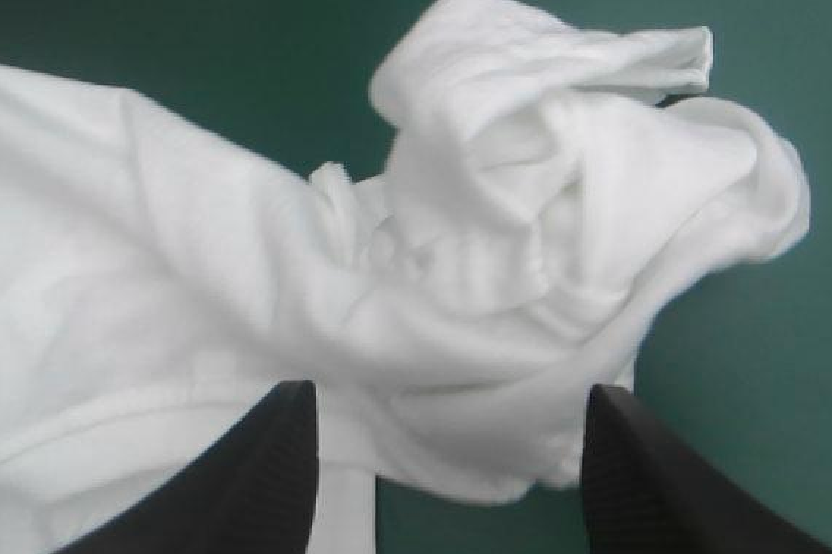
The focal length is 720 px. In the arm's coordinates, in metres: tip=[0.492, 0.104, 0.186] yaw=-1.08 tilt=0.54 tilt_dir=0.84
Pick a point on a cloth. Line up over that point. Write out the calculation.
Cloth: at (166, 274)
Where the gripper would land: (501, 403)
Offset right in the picture ~ -0.115 m
Offset up in the picture ~ 0.038 m
Picture right, in the arm's axes = (cos(yaw), sin(yaw)) = (cos(-1.08), sin(-1.08)) = (0.471, -0.882)
Picture up, in the arm's axes = (-sin(yaw), cos(yaw)) = (0.882, 0.471)
Move = offset right * picture right + offset up * picture up = -0.115 * (0.471, -0.882) + 0.038 * (0.882, 0.471) = (-0.021, 0.119) m
Goal = tip + move = (0.492, 0.104) + (-0.021, 0.119) = (0.471, 0.223) m
Distance to move = sqrt((-0.021)**2 + 0.119**2) = 0.121 m
Lined up to begin with (within 0.02 m)? 0.121 >= 0.02, so no
